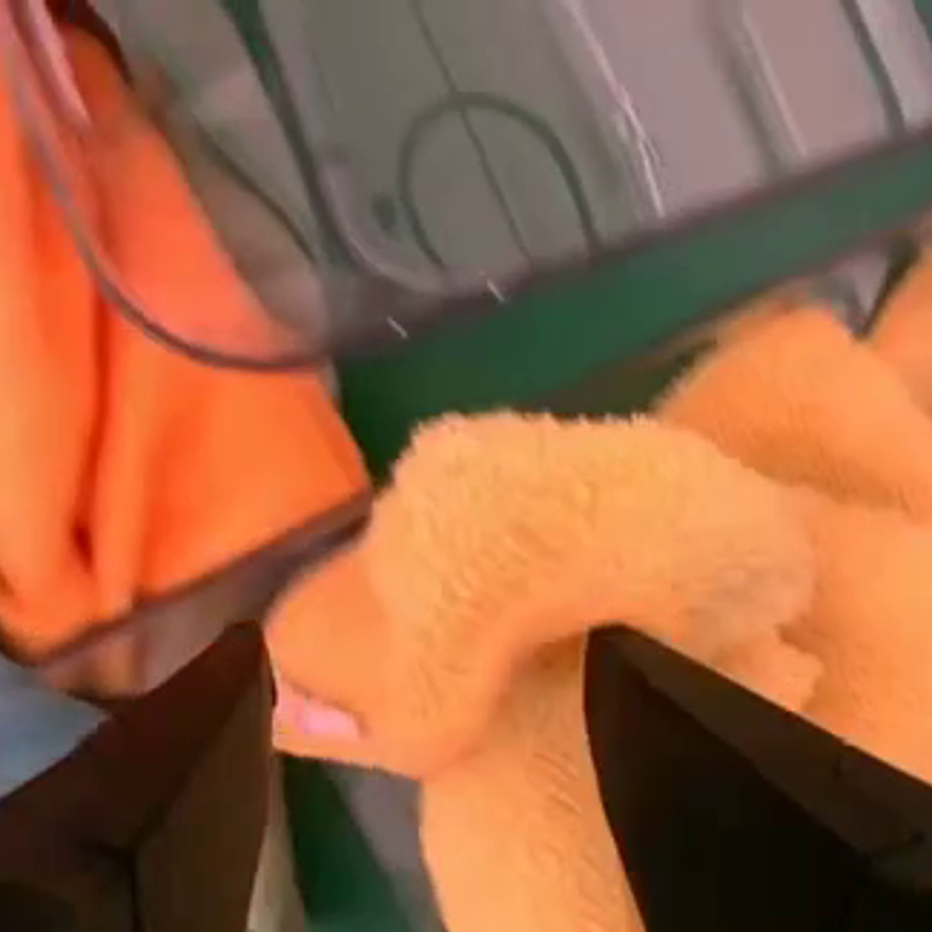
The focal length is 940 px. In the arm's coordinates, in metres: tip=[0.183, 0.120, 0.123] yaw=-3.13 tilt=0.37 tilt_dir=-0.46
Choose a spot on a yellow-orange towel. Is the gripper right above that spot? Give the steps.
Yellow-orange towel: at (437, 617)
Spot straight below the gripper: (444, 679)
Offset right in the picture ~ -0.001 m
Offset up in the picture ~ 0.008 m
Picture right, in the arm's axes = (cos(yaw), sin(yaw)) = (cos(-3.13), sin(-3.13)) = (-1.000, -0.012)
Picture up, in the arm's axes = (-sin(yaw), cos(yaw)) = (0.012, -1.000)
Move = offset right * picture right + offset up * picture up = -0.001 * (-1.000, -0.012) + 0.008 * (0.012, -1.000) = (0.001, -0.008) m
Target = tip + move = (0.183, 0.120) + (0.001, -0.008) = (0.184, 0.112) m
Distance to move = sqrt(0.001**2 + (-0.008)**2) = 0.008 m
Lined up (within 0.02 m)? 0.008 < 0.02, so yes
